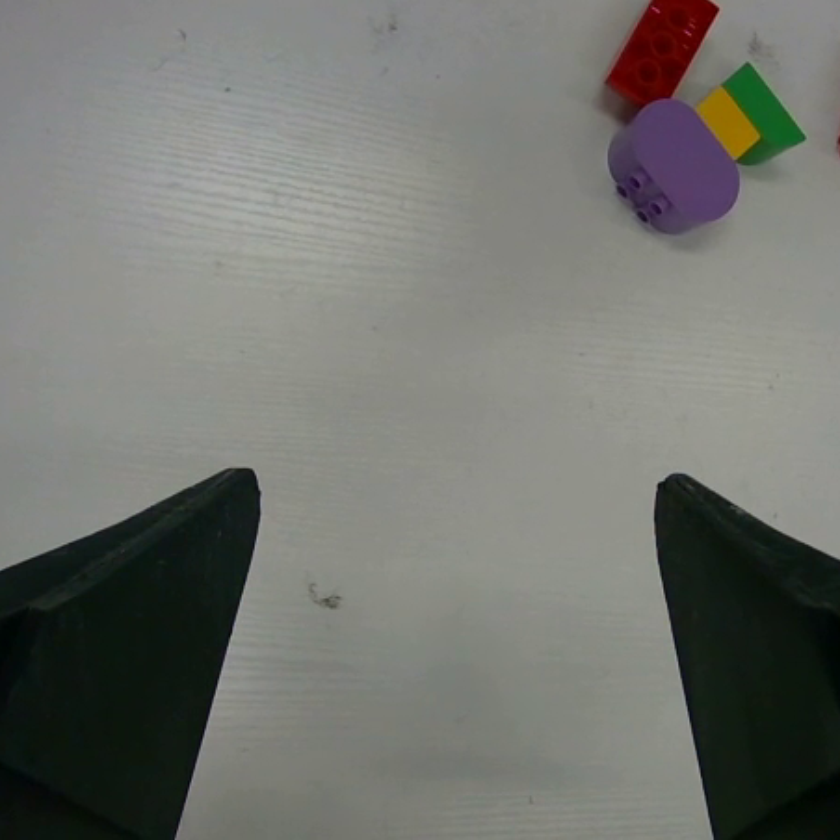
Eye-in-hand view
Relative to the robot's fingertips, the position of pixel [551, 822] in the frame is lower.
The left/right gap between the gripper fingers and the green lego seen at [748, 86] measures 5.2 in right.
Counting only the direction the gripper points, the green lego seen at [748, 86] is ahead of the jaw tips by 10.0 in.
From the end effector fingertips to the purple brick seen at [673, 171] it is 9.6 in.
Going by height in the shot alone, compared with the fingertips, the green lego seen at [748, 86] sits higher.
